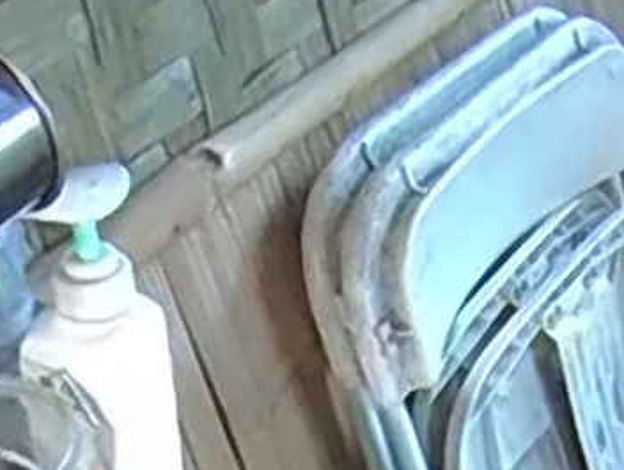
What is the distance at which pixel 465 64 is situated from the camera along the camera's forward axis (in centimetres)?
104.7

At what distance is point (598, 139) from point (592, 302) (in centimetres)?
16.5

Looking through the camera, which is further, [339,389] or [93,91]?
[339,389]

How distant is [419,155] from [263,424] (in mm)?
223

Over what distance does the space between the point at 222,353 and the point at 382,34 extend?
319 mm

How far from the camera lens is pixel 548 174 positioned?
1.140 meters

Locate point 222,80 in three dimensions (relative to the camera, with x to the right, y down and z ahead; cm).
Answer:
(-6.2, -10.7, 90.9)

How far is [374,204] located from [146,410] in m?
0.330

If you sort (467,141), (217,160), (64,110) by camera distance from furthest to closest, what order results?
(467,141)
(217,160)
(64,110)

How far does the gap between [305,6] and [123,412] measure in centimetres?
45.4

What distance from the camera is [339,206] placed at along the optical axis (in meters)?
0.941

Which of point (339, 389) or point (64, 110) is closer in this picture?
point (64, 110)

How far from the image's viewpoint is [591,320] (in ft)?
3.556

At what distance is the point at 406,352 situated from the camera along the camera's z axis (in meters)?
0.922

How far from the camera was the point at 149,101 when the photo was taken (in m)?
0.858

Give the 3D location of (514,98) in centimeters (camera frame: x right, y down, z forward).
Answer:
(16.6, -11.2, 106.3)

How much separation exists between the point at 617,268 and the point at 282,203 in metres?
0.352

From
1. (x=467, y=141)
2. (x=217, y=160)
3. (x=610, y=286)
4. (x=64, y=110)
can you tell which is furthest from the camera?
(x=610, y=286)

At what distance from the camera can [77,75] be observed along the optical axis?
808mm

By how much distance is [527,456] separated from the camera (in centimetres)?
105.9

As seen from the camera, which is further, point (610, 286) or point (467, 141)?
point (610, 286)

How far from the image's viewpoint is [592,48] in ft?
3.684

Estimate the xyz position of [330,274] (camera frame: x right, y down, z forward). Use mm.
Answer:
(13, 27, 917)
